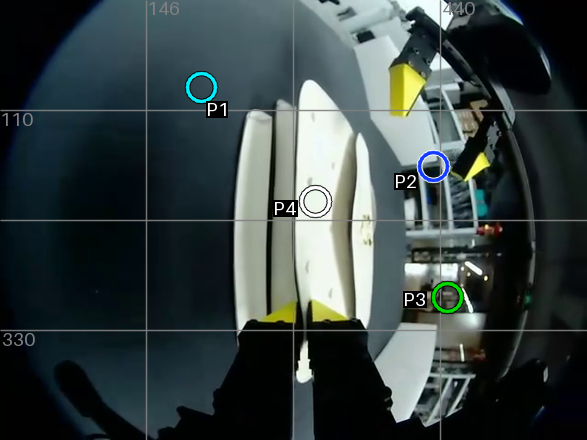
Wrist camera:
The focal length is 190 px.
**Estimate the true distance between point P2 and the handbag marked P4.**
122.1 inches.

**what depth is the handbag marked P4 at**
4.4 inches.

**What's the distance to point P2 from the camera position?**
92.6 inches.

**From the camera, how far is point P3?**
105.4 inches.

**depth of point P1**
4.0 inches.

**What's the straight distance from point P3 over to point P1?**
157.9 inches.

